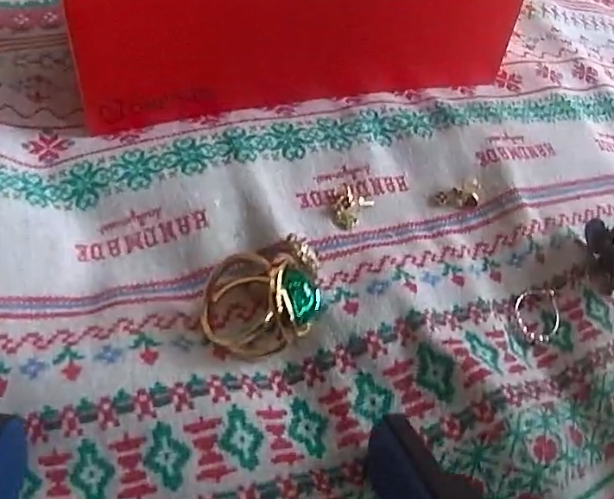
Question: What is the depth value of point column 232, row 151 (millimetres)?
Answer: Estimated at 167 millimetres.

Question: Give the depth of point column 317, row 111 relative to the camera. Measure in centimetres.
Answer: I'd estimate 18.9 centimetres.

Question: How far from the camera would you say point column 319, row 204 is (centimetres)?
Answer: 16.4 centimetres.

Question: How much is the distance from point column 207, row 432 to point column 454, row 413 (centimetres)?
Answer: About 6.0 centimetres.

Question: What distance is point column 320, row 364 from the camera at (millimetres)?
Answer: Close to 129 millimetres.

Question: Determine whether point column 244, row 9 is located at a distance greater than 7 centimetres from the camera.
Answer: yes

